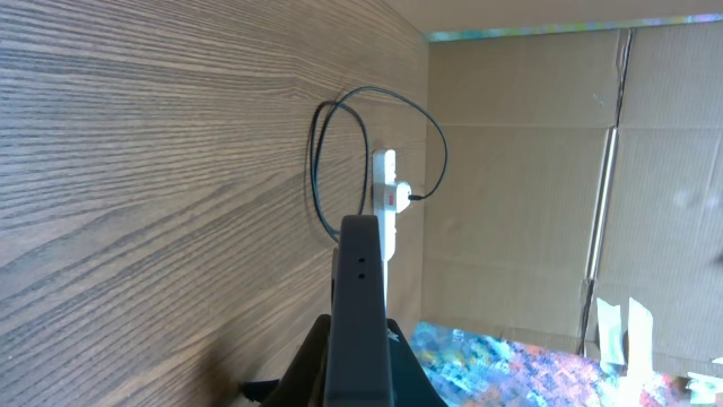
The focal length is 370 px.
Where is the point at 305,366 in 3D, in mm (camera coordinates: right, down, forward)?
(-10, 30, 67)

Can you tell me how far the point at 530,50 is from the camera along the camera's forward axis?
864mm

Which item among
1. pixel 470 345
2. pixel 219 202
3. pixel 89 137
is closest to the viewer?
pixel 89 137

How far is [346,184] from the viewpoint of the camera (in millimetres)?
559

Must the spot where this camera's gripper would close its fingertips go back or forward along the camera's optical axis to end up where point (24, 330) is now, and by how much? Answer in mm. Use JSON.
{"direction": "forward", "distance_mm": 101}

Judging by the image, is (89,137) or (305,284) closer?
(89,137)

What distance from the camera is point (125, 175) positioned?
0.241 meters

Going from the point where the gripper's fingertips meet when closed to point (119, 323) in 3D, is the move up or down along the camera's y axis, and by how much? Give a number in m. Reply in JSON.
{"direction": "down", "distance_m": 0.047}

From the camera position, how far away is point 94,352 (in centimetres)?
23.1

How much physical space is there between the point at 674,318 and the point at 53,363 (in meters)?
1.154

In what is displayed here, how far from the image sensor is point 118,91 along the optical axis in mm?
231

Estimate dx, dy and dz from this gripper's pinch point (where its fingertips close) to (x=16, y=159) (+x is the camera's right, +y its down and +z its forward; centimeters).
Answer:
(-17.7, -5.7, 9.2)

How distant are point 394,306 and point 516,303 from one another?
0.384m

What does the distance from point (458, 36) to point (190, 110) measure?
0.797 m

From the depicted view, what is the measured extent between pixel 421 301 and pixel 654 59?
82.8 centimetres

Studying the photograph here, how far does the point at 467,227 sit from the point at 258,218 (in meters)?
0.762

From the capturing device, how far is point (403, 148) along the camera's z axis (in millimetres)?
822

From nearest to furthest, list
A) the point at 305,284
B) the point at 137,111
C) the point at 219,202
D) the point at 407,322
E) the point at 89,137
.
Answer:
1. the point at 89,137
2. the point at 137,111
3. the point at 219,202
4. the point at 305,284
5. the point at 407,322

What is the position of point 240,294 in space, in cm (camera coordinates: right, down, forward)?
(-11.9, 8.8, 35.6)

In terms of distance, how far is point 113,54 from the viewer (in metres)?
0.227

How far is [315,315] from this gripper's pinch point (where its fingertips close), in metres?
0.431

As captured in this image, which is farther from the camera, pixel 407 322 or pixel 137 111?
pixel 407 322

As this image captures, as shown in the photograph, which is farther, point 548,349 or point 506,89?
point 548,349

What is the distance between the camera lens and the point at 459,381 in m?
1.130

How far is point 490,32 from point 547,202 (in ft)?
1.437

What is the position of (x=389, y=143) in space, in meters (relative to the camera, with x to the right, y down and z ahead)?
(0.053, -0.121, 0.728)

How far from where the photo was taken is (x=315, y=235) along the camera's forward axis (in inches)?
19.11
